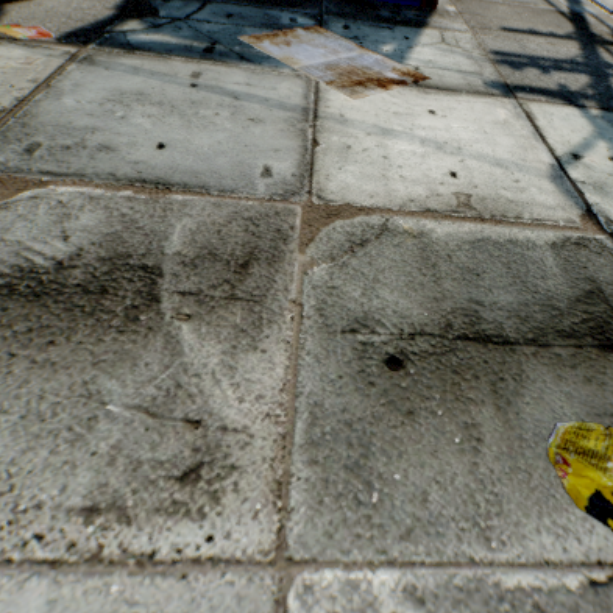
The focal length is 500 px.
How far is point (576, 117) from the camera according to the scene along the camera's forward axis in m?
4.21

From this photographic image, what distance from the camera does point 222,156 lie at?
10.7 feet

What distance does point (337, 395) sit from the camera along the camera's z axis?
2016 mm

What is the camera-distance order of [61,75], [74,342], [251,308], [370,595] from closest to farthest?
[370,595], [74,342], [251,308], [61,75]

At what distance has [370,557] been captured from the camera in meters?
1.60

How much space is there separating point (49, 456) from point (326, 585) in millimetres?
1008

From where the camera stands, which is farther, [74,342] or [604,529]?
[74,342]

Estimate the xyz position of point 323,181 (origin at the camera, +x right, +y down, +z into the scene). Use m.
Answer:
(0.12, -0.80, 3.13)

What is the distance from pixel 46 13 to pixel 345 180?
3.80 metres

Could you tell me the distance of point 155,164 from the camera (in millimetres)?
3130

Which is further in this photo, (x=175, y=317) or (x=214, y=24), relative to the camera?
(x=214, y=24)

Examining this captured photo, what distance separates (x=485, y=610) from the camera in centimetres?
151

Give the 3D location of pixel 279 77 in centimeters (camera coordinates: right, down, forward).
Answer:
(-22, -201, 428)

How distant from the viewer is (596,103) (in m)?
4.50

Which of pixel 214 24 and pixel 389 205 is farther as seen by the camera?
pixel 214 24

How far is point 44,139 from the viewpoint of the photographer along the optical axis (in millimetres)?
3243

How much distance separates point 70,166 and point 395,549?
272 centimetres

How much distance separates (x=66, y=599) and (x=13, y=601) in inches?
5.4

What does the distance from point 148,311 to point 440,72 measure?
395 centimetres

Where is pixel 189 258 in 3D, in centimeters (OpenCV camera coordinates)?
(-57, -25, 254)

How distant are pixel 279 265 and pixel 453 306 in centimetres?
89

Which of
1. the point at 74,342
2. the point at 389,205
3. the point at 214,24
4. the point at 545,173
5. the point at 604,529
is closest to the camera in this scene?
the point at 604,529

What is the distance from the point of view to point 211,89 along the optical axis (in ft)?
13.0
